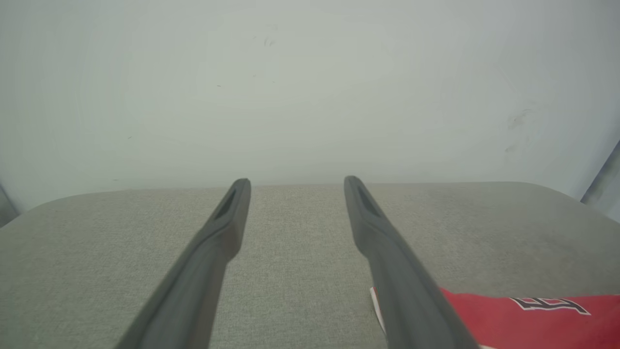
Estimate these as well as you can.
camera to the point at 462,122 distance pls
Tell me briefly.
Around 0.660 m.
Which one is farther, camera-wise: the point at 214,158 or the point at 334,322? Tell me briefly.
Farther: the point at 214,158
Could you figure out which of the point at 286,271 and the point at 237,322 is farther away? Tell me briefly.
the point at 286,271
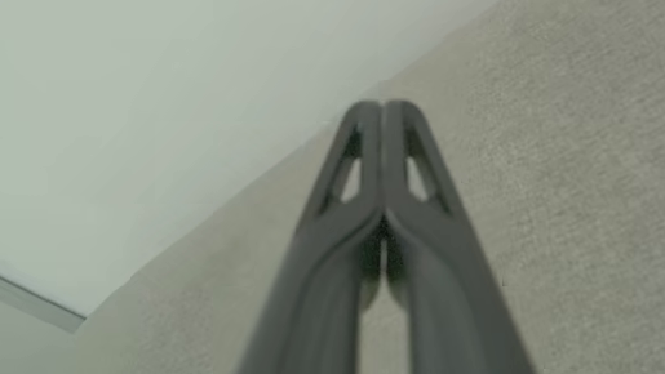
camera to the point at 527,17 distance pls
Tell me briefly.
Around 0.384 m.
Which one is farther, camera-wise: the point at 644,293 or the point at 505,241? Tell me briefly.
Farther: the point at 505,241
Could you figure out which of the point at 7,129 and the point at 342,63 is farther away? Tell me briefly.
the point at 7,129
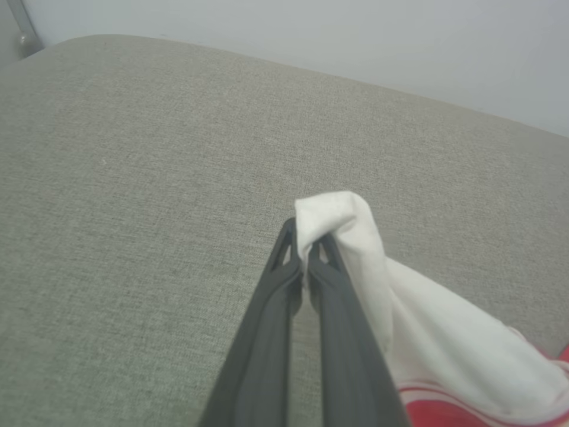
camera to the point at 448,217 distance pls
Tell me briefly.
Around 0.221 m.
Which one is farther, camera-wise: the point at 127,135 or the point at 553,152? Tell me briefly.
Farther: the point at 553,152
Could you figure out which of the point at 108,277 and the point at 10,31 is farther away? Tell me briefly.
the point at 10,31
